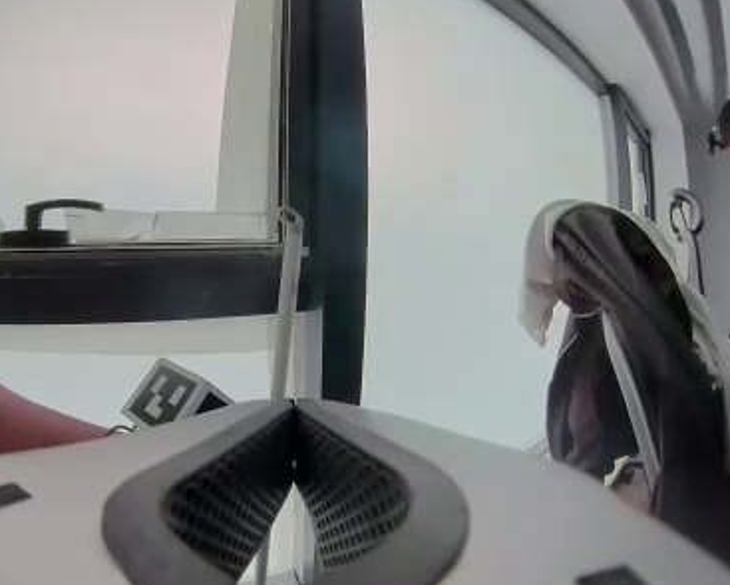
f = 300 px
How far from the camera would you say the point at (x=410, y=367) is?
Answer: 679mm, roughly.
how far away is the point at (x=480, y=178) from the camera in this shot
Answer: I'd say 734mm.
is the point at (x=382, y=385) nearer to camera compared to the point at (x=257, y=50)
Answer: no
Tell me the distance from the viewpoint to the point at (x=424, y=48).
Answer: The depth is 594mm.
